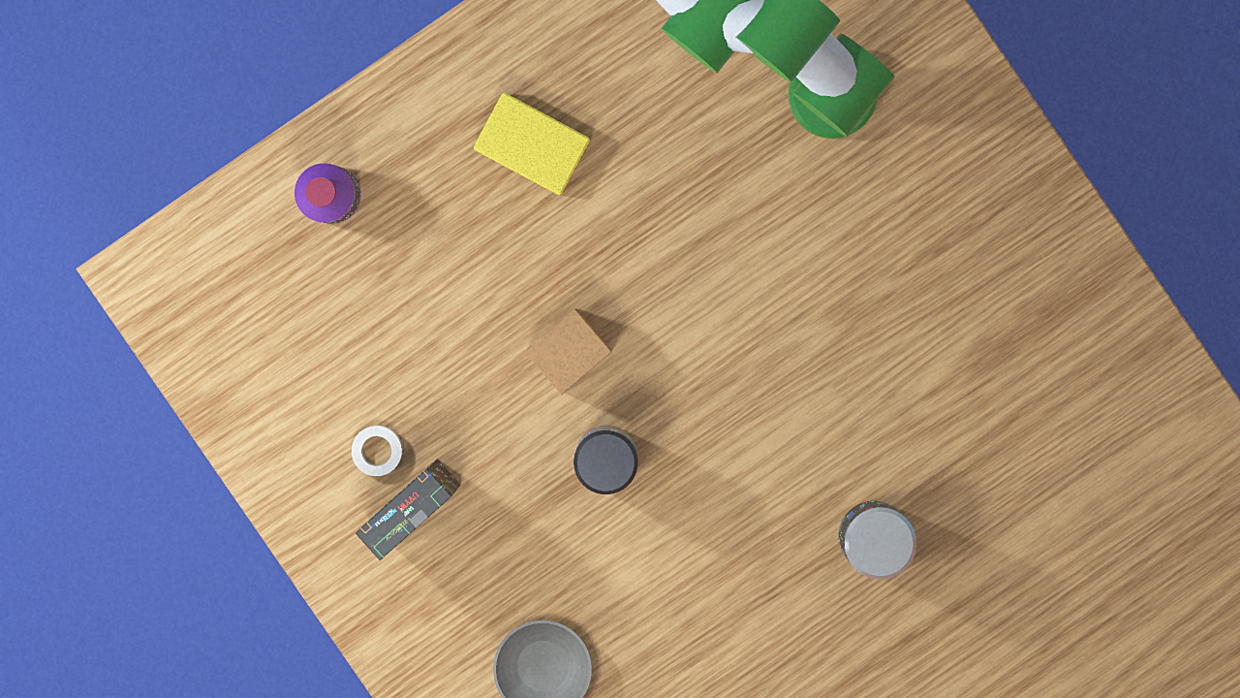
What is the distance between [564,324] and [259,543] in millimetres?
990

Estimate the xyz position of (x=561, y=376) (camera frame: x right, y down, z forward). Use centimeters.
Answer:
(-6.1, 2.9, 352.0)

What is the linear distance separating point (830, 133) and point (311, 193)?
1.795ft

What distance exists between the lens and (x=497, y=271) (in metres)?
3.591

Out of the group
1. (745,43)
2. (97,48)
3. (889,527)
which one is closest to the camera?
(745,43)

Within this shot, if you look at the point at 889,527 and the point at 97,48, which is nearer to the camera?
the point at 889,527

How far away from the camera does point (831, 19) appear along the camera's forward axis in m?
3.264

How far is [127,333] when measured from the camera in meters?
3.594

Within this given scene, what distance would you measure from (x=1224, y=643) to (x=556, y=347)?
0.776 meters

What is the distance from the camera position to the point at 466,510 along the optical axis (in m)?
3.598

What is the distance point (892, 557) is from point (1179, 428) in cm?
35.4

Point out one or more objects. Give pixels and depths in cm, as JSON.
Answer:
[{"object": "sponge", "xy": [532, 143], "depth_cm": 355.4}, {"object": "can", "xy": [877, 540], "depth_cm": 348.7}]

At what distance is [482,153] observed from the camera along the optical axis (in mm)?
3556

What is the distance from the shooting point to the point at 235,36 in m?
4.363

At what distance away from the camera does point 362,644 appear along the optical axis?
3601 millimetres

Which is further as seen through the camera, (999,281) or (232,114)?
(232,114)

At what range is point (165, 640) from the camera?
4.382 metres

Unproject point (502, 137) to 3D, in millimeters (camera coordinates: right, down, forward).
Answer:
(-123, -221, 3554)
